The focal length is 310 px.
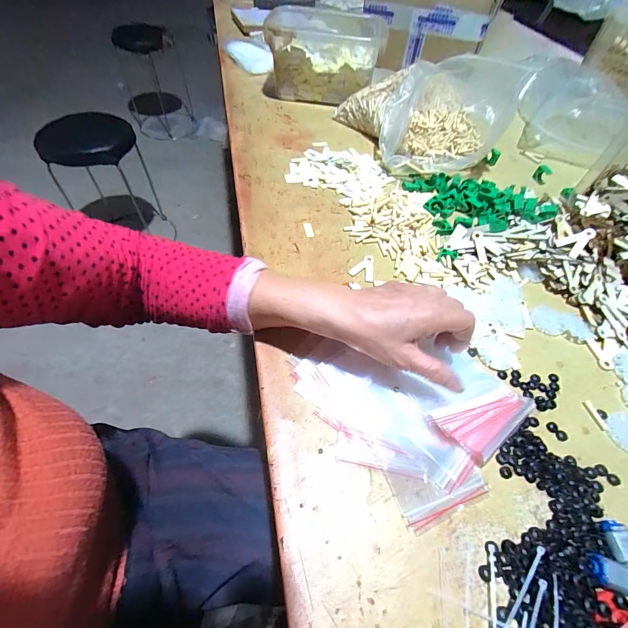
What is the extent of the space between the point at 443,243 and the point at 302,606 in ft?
1.398

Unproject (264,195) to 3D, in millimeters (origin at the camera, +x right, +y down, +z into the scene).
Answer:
(-78, -185, 486)

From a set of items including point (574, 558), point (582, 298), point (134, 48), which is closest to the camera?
point (574, 558)

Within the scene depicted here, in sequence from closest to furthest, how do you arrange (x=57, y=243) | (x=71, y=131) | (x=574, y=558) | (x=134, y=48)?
(x=57, y=243) → (x=574, y=558) → (x=71, y=131) → (x=134, y=48)

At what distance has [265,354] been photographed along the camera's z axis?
0.326m

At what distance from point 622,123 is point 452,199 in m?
0.419

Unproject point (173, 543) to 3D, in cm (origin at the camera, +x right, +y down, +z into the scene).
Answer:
(-14.0, 22.9, 31.1)

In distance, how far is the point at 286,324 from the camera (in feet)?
0.982

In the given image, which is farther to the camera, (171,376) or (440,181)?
(171,376)

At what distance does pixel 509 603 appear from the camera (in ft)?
0.739

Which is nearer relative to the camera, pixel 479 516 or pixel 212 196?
pixel 479 516

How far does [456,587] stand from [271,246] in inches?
15.15

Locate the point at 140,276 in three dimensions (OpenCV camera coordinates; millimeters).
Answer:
(-167, -36, 302)

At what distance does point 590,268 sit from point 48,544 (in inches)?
23.66

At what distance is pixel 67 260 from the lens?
22.3cm

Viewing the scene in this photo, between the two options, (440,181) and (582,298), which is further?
(440,181)

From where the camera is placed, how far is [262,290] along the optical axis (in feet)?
0.943

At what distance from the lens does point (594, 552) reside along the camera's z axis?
9.57 inches

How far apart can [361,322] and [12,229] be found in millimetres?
248

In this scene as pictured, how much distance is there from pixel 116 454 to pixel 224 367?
71.0 centimetres

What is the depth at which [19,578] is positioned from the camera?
17.3cm

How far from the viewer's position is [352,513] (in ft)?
0.829

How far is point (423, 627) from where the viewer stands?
21.6cm
